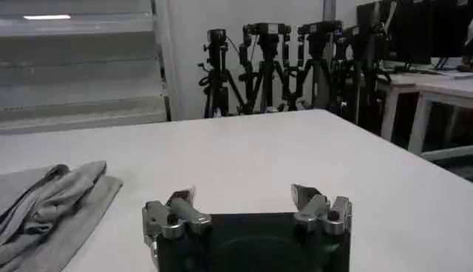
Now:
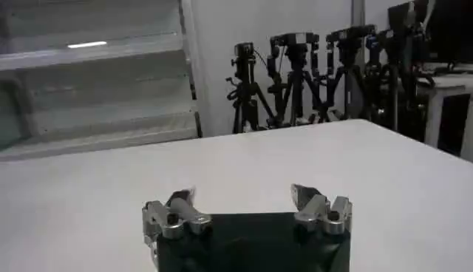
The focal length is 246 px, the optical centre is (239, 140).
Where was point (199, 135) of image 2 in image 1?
[169, 119]
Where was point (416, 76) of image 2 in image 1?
[376, 73]
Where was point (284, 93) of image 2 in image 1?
[255, 82]
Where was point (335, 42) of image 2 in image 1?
[306, 35]
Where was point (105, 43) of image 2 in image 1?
[69, 17]
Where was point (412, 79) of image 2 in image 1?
[373, 75]
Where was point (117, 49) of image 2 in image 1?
[82, 26]
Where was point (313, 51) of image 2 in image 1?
[285, 42]
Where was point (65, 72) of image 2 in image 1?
[21, 46]
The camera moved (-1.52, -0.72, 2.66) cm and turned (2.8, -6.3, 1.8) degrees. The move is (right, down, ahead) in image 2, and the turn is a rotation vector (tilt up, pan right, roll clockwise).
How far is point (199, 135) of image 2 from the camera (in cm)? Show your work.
Same point in image 1: (169, 119)
Lens distortion: small
Corrected for the turn = (169, 119) rotated by (-2.8, 6.3, -1.8) degrees = (197, 133)
Shift in x = 197 - 199 = -2 px, too small to triangulate
Depth by eye: about 95.5 cm
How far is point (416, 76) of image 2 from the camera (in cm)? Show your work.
Same point in image 1: (376, 73)
Lens distortion: small
Corrected for the turn = (376, 73) rotated by (-2.8, 6.3, -1.8) degrees = (410, 77)
Shift in x = 410 - 416 = -6 px, too small to triangulate
Depth by eye: about 113.8 cm
